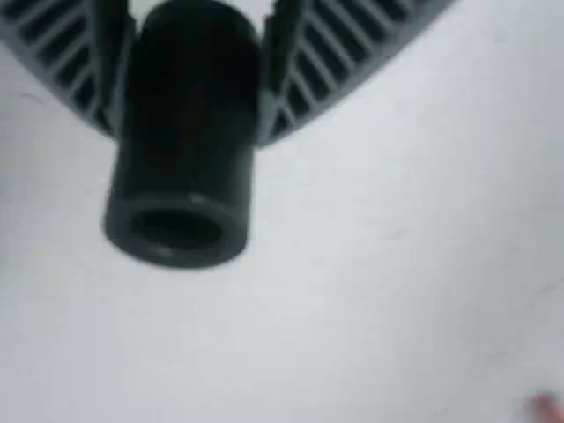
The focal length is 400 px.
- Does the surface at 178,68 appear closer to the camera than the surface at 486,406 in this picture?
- yes
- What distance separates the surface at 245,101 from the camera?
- 11.5 cm
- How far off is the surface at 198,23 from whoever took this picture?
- 11.6 cm
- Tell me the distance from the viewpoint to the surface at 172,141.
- 10.1 cm
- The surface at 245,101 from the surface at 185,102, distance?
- 1.8 cm
